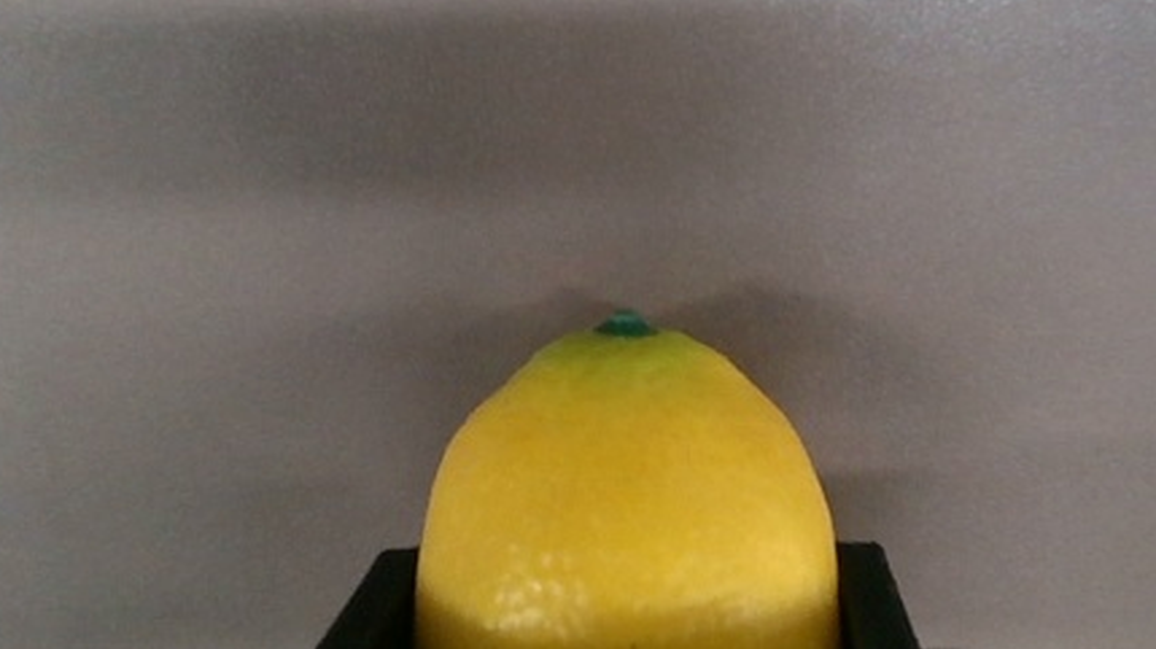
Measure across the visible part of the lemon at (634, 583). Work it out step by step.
True size ≈ 5.4 cm
Opposite edges: (419, 583), (833, 583)
Size in the image = 833 − 419 = 414 px
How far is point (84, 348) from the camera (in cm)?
17.9
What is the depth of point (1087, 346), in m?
0.176
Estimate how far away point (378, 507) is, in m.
0.184
